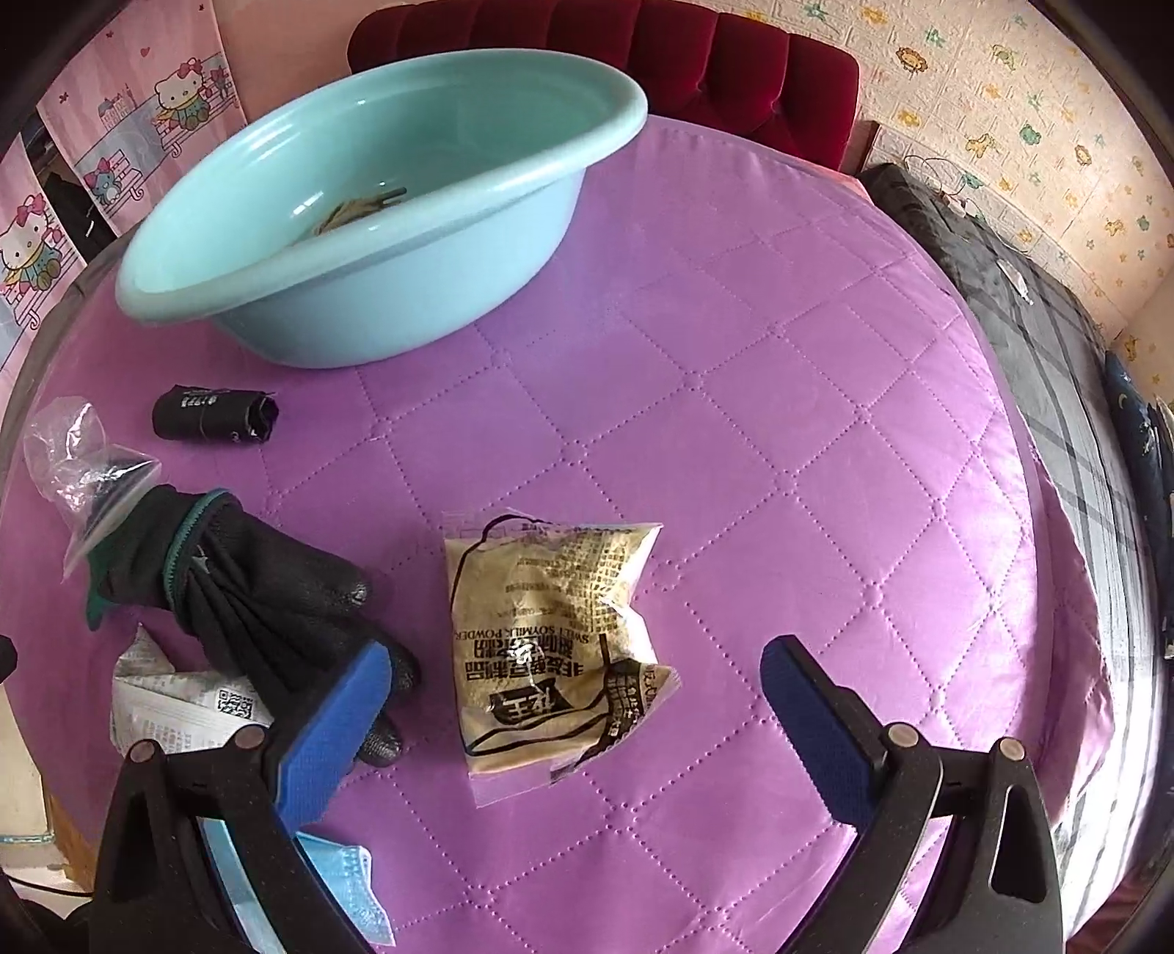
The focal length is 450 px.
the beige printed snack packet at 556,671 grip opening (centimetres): 5.8
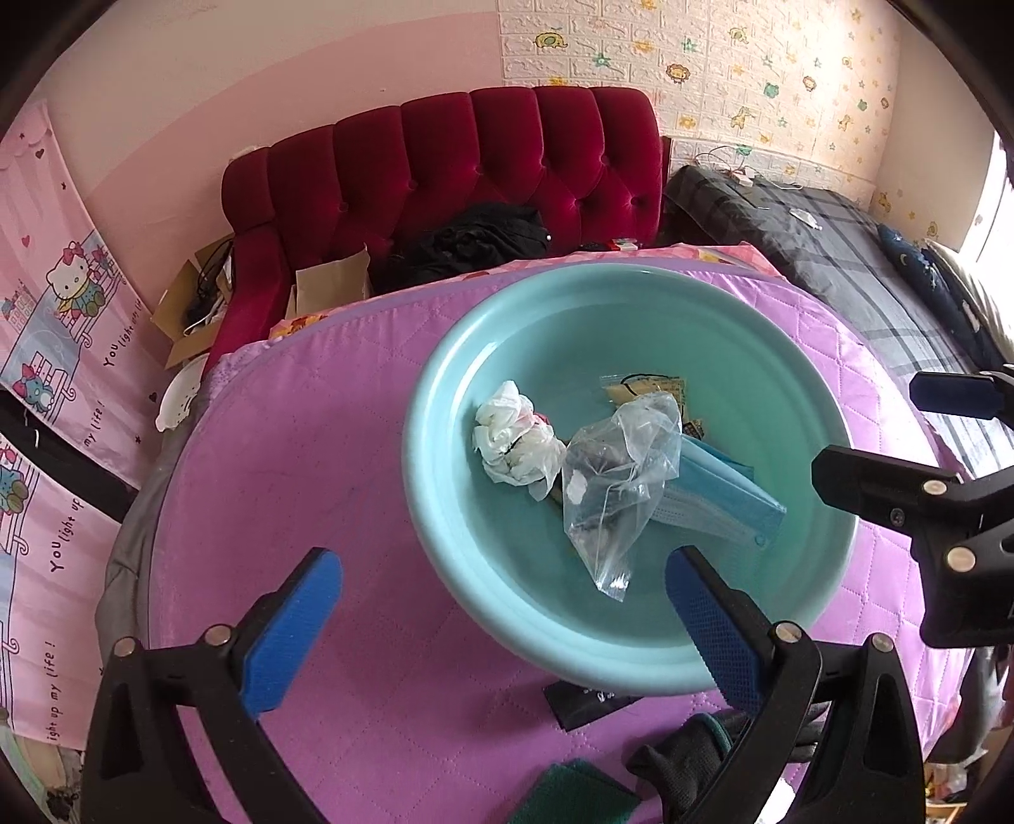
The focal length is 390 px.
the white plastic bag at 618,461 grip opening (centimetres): 5.8
